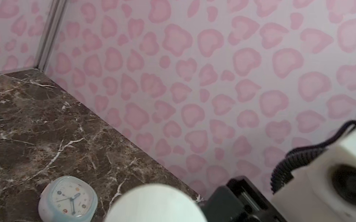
Need depth of the small round clock near (69, 204) from the camera. Measure in mm. -> 431 millimetres
Not the pixel distance, the real one: how far is the surface at (23, 176) from the surface at (243, 48), in mm? -> 595 millimetres
What's the depth to the surface at (36, 65), in mm? -> 783 millimetres
the surface at (243, 48) further than 1000 millimetres from cam
(yes/no) -> no
